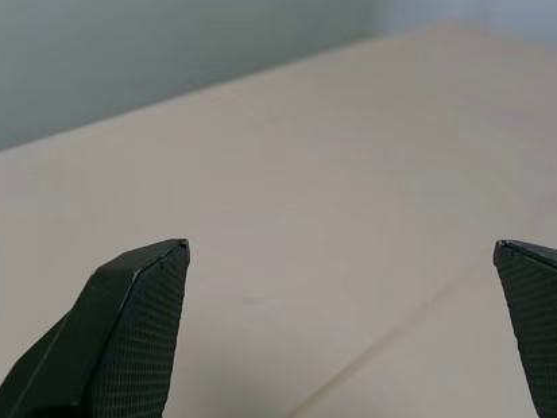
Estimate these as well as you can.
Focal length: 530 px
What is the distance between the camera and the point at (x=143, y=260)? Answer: 8.3 centimetres
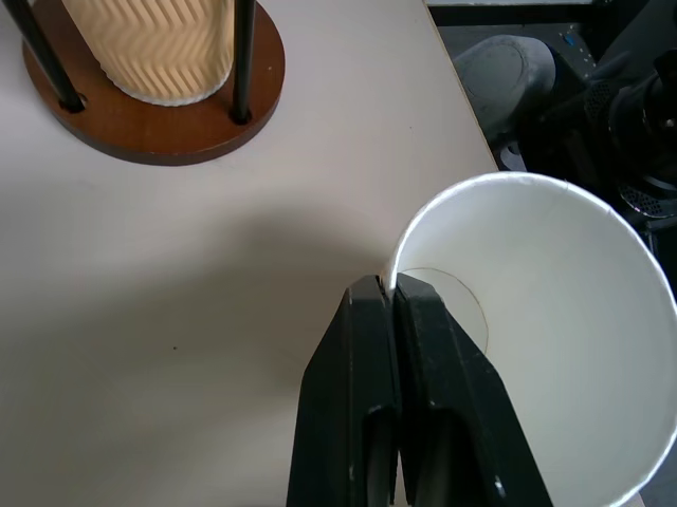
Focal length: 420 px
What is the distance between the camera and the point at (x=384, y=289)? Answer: 8.6 centimetres
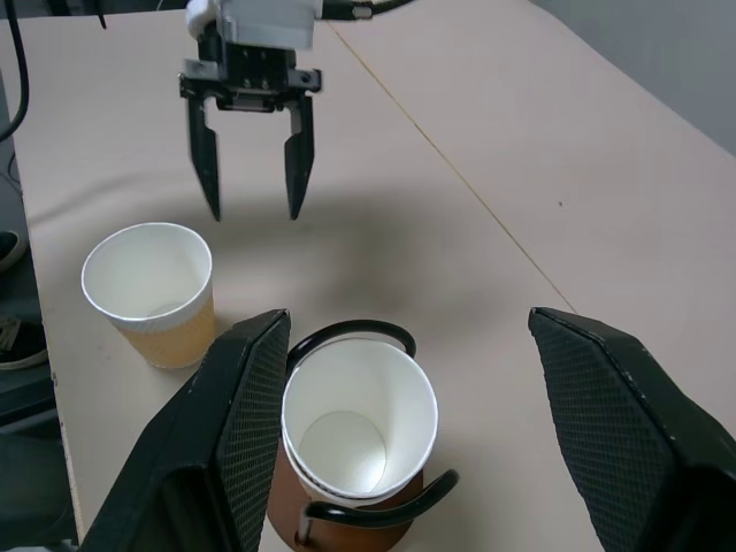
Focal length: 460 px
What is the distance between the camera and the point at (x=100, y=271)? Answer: 28.2 centimetres
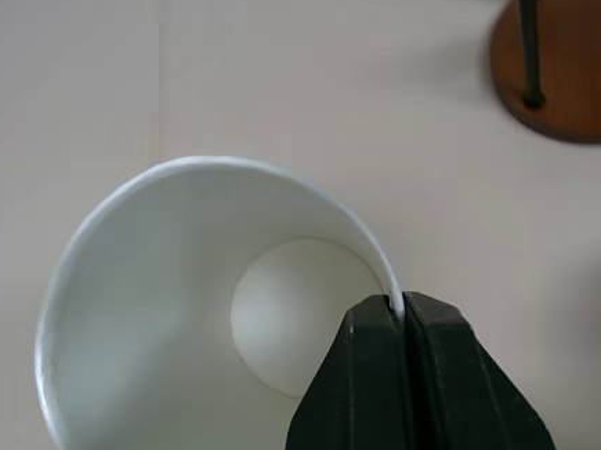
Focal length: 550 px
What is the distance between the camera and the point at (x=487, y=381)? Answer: 6.4 centimetres
